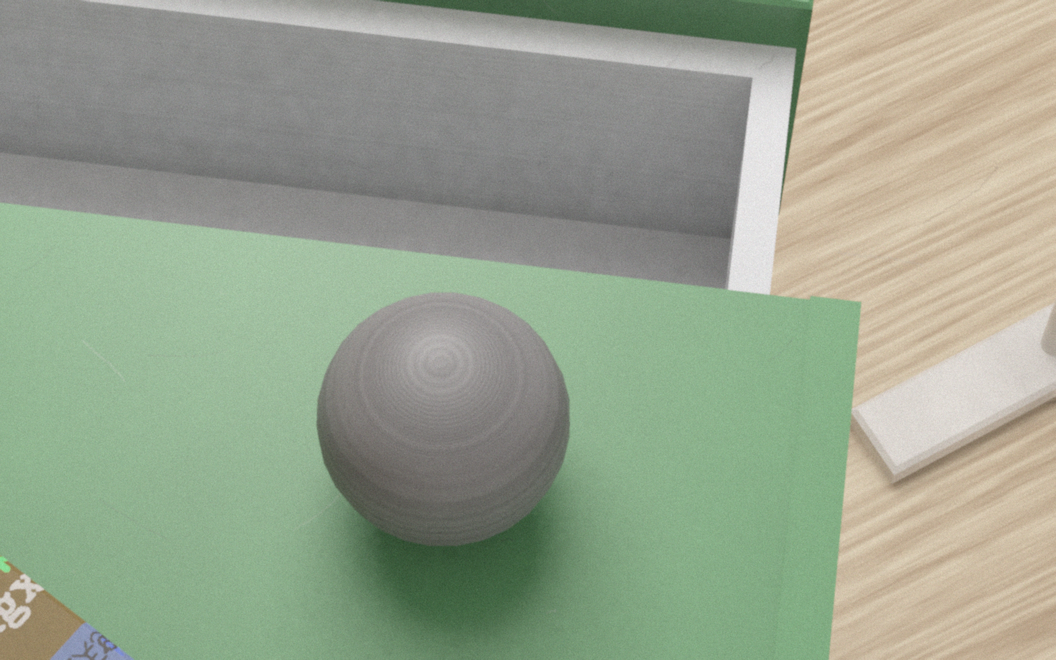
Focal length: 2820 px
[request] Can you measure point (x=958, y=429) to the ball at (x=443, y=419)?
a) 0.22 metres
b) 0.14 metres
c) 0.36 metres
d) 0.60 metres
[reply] d
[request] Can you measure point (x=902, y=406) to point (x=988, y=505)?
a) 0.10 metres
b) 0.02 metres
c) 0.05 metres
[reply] c
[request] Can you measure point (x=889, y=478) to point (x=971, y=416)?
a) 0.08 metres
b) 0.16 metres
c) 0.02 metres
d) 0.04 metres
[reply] d
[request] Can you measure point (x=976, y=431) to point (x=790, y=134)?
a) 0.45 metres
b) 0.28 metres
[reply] a
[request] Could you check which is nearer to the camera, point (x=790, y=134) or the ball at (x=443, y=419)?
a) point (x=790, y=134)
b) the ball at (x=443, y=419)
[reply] b
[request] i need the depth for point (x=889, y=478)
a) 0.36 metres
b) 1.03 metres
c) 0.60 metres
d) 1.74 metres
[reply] b
